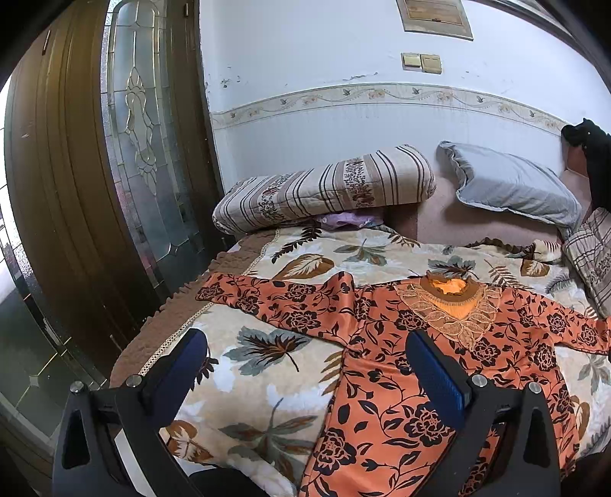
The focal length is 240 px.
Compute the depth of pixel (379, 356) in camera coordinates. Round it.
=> Close to 0.37 m.
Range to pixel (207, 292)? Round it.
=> Somewhere near 0.58 m.
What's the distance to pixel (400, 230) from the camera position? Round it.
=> I'd say 0.75 m.
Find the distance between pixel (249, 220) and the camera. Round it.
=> Estimated at 0.77 m.
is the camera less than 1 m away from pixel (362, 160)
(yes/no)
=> Yes
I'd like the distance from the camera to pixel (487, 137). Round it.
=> 0.67 m from the camera.
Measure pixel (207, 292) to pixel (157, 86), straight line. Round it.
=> Roughly 0.93 m in a straight line.
